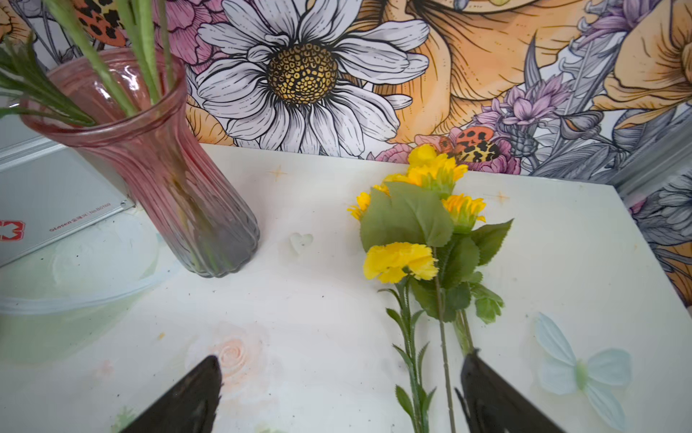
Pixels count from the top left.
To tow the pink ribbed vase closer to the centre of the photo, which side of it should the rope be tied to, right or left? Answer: right
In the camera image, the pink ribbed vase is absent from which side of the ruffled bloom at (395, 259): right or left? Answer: right
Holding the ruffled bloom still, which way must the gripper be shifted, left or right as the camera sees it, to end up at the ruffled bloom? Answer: right
